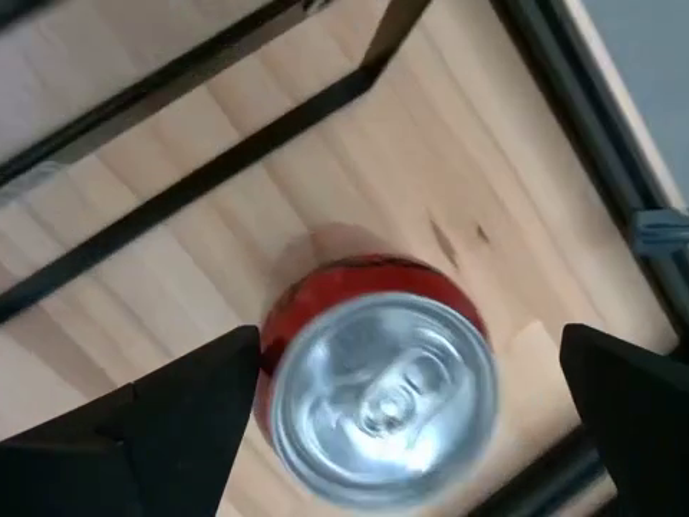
Input: If this photo were converted to a disparity image with closer points shown lighter, which would be darker, the black frame rail seen at (592,86) or the red can seen at (383,388)?
A) the black frame rail
B) the red can
Output: A
Input: If the black frame rail seen at (592,86) and the red can seen at (383,388) were both pushed leftward across the camera's view, which of the red can seen at (383,388) or the black frame rail seen at (592,86) would be in the lead?
A) the black frame rail
B) the red can
Output: B
Input: If two balls were rolled at equal speed straight from the camera, one to the black frame rail seen at (592,86) and one to the red can seen at (383,388), which object would be hit first, the black frame rail seen at (592,86) or the red can seen at (383,388)?
A) the black frame rail
B) the red can
Output: B
Input: Which sideways nudge to the black frame rail seen at (592,86) is the risky one with the red can seen at (383,388) nearby, right or left from the camera's view?
A) right
B) left
Output: B
